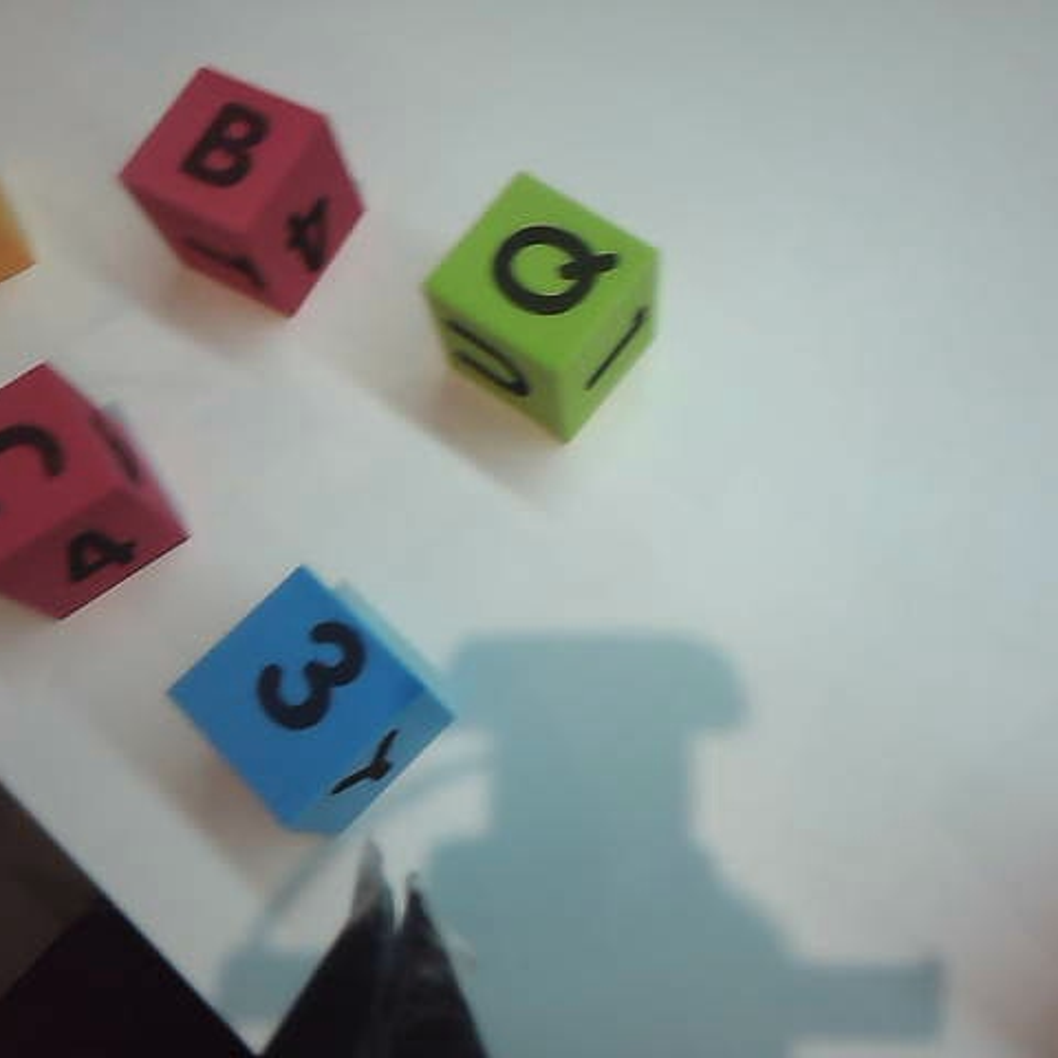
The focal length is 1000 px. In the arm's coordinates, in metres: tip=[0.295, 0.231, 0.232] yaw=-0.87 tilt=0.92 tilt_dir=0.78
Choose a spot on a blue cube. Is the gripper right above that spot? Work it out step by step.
Blue cube: at (316, 704)
Spot straight below the gripper: (536, 916)
Offset right in the picture ≈ -0.055 m
Offset up in the picture ≈ 0.050 m
Picture right, in the arm's axes = (cos(yaw), sin(yaw)) = (cos(-0.87), sin(-0.87)) = (0.645, -0.764)
Picture up, in the arm's axes = (-sin(yaw), cos(yaw)) = (0.764, 0.645)
Move = offset right × picture right + offset up × picture up = -0.055 × (0.645, -0.764) + 0.050 × (0.764, 0.645) = (0.003, 0.074) m
Goal = tip + move = (0.295, 0.231) + (0.003, 0.074) = (0.298, 0.305) m
Distance to move = √(0.003² + 0.074²) = 0.074 m
Lined up (within 0.02 m)? 0.074 ≥ 0.02, so no
